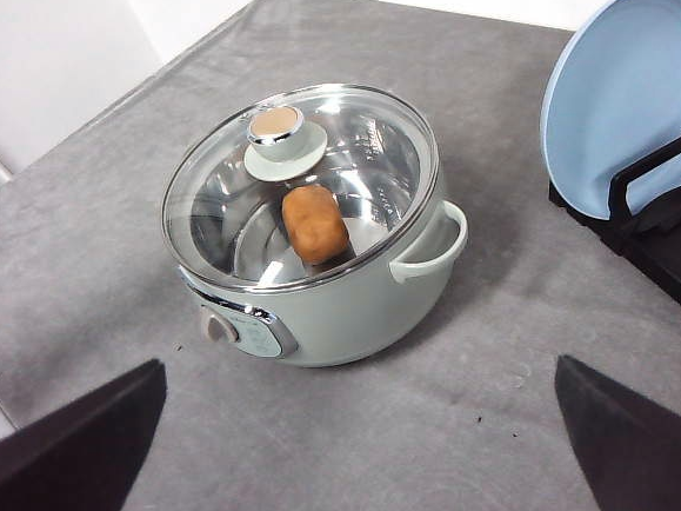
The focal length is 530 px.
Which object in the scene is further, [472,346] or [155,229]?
[155,229]

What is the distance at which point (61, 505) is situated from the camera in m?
0.080

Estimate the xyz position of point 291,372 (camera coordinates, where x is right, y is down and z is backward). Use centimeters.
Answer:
(-4.5, 10.7, -49.1)

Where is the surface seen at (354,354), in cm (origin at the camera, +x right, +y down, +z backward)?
(1.2, 8.3, -44.4)

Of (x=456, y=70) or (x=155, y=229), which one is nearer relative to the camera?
(x=155, y=229)

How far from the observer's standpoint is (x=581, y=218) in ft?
1.644

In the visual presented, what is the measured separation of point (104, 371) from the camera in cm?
54.9

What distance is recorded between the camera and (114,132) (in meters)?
0.828

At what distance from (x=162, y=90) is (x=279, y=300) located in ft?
2.038

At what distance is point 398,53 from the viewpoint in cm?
77.2

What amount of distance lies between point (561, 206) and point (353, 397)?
0.916 feet

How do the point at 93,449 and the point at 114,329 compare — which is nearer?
the point at 93,449

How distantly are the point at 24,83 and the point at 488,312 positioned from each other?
4.426 ft

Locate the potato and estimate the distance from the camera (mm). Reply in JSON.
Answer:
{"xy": [316, 226], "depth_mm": 467}

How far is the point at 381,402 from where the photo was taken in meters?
0.450

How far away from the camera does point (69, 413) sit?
0.086m

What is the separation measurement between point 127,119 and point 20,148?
2.489ft

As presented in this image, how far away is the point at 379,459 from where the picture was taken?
41.9 cm
